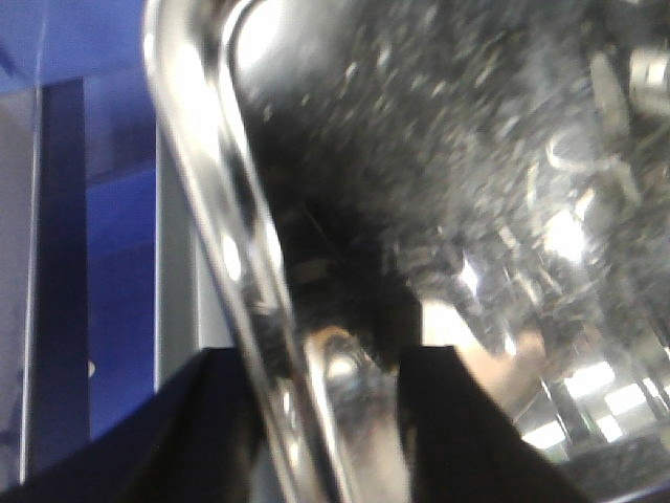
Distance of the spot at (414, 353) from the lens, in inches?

approx. 4.0 in

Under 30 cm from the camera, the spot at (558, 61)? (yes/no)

yes

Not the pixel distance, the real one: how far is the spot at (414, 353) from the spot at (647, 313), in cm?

approx. 8.5 cm

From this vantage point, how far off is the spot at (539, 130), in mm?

approx. 137 mm

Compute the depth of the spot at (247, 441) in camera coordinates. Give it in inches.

approx. 3.6 in

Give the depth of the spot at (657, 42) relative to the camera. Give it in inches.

approx. 5.4 in

